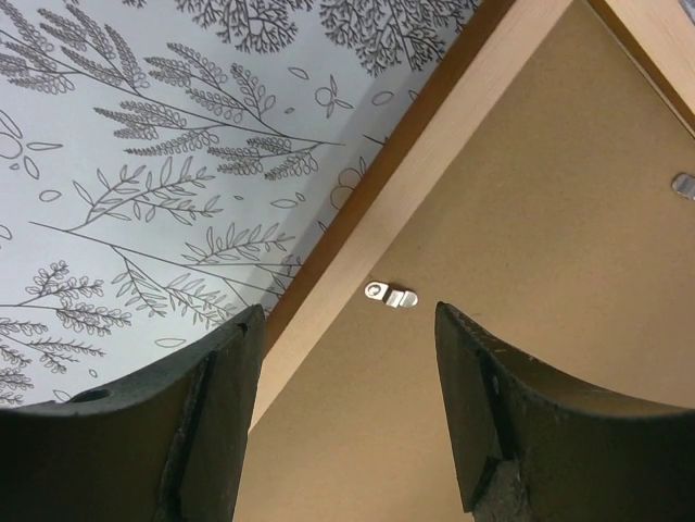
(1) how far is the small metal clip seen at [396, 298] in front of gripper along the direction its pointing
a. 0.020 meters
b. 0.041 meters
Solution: a
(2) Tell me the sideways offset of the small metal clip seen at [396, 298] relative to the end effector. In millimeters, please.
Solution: Right: 20 millimeters
